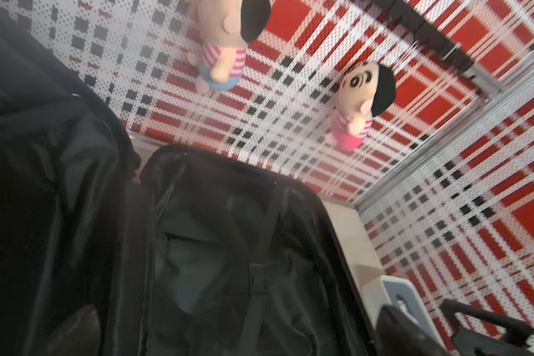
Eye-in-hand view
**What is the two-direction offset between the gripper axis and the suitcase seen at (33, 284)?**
left: 8.4 in, down: 6.4 in

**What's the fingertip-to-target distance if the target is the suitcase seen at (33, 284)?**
12.2 in

